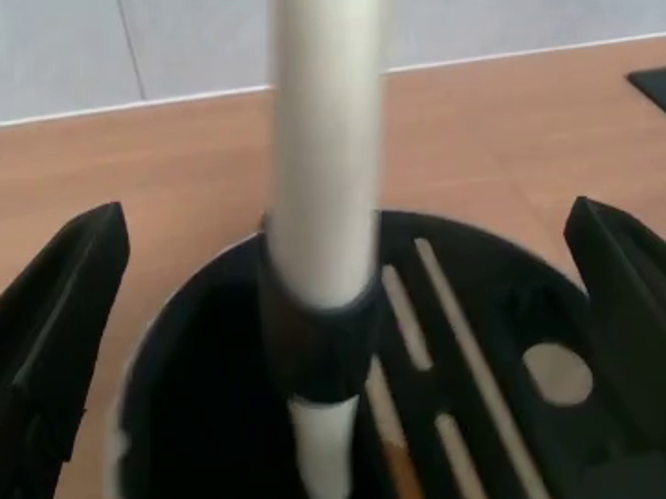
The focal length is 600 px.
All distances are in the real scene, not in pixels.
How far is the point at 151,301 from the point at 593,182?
390 millimetres

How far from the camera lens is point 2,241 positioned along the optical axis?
45.1 cm

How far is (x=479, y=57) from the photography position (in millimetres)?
696

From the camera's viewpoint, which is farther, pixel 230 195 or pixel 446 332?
pixel 230 195

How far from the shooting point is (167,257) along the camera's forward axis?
44.6 cm

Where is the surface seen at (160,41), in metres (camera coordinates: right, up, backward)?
(-0.173, 0.209, -0.586)

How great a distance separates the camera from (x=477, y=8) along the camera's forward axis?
0.656 m

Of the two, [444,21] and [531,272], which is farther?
[444,21]

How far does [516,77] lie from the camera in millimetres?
668

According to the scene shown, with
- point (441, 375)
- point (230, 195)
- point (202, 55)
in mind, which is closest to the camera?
point (441, 375)

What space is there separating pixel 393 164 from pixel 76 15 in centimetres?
33.1

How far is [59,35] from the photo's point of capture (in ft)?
1.827

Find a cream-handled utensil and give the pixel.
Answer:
(327, 149)

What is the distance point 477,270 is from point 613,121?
0.486m

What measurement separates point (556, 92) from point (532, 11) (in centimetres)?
10.4

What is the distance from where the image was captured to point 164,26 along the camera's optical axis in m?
0.577

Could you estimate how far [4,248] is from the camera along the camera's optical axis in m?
0.446

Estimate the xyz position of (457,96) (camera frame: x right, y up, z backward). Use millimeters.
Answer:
(132, 163, -638)
